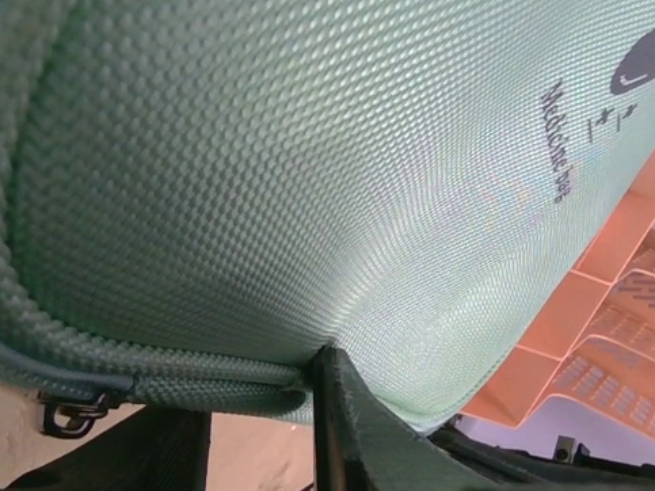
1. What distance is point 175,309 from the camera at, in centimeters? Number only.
9.9
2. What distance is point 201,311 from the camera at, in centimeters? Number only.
10.4
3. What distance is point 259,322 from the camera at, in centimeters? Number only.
11.7
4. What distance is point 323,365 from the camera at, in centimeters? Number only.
13.2
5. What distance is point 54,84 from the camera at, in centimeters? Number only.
6.6
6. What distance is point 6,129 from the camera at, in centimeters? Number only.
6.4
